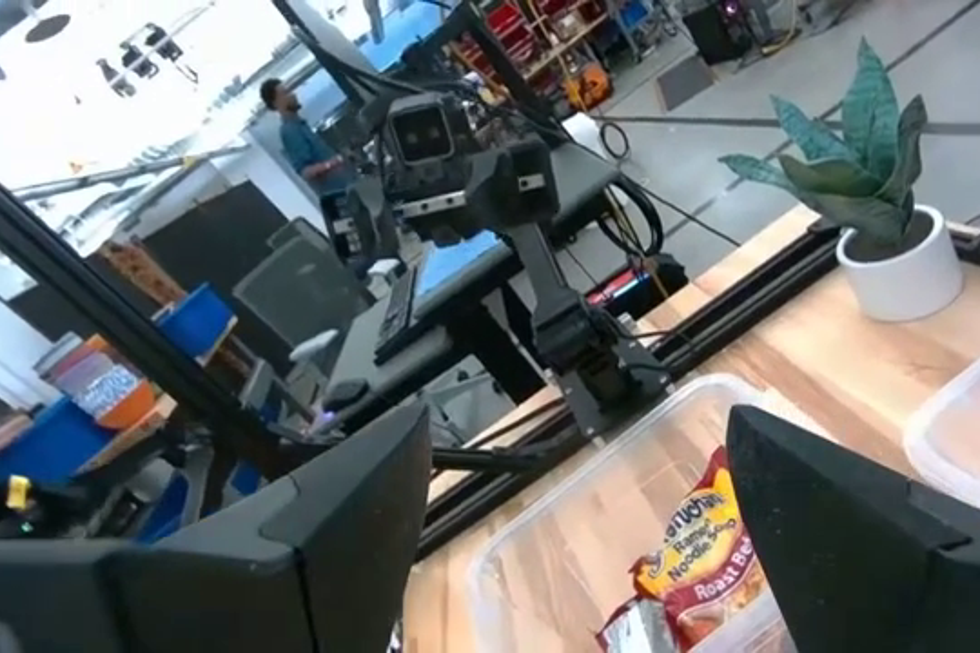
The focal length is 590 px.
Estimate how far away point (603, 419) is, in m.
0.724
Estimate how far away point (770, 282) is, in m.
0.767
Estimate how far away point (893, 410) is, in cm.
52.3
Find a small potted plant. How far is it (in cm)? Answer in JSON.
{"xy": [855, 175], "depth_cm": 52.1}
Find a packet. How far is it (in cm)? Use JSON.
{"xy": [703, 574], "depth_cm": 40.2}
